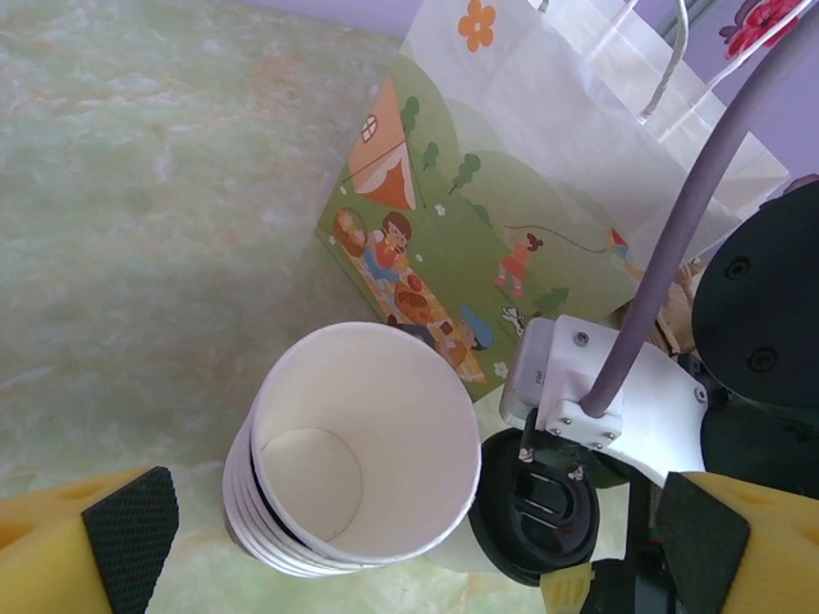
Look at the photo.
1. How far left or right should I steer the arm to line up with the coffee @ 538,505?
Best guess: 6.9 cm to the right.
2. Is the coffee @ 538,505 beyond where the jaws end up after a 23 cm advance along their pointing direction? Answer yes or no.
no
